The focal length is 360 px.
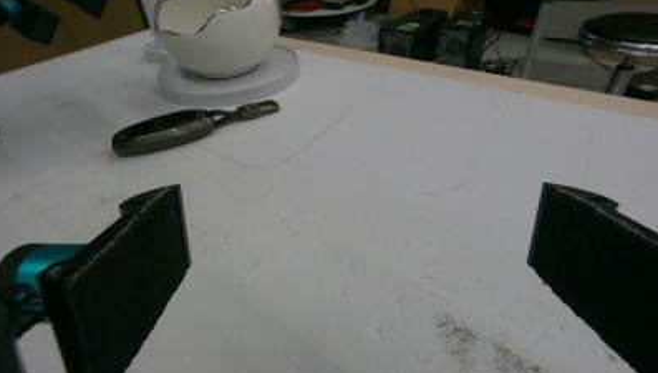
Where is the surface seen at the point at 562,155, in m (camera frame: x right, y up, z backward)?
(0.180, 0.024, -0.281)

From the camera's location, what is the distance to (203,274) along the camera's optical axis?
0.673ft

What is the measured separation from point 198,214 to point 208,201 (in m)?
0.014

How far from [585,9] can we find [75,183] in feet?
7.873

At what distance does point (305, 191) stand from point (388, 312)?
0.356 feet

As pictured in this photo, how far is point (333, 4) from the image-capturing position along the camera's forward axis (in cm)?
236.1

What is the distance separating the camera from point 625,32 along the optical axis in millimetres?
1058

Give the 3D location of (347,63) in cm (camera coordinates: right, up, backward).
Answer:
(2.3, 15.6, -45.6)

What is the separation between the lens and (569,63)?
77.15 inches

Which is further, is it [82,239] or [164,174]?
[164,174]

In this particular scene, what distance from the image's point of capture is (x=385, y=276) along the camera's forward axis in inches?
7.87

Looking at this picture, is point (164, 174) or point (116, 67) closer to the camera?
point (164, 174)

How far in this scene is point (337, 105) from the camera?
1.201 ft

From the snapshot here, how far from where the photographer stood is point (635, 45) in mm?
1033

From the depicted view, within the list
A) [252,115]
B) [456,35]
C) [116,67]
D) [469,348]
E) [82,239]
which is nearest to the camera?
[469,348]

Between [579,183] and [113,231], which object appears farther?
[579,183]

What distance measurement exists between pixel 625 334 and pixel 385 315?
11.9 centimetres

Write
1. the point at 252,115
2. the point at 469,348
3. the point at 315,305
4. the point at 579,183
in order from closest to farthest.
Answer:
the point at 469,348 → the point at 315,305 → the point at 579,183 → the point at 252,115

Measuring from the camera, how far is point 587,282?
7.9 cm

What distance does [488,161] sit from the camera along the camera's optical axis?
0.915ft

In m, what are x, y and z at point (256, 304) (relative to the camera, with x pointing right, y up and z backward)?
(-0.039, -0.062, -0.189)

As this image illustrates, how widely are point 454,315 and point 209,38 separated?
0.319m
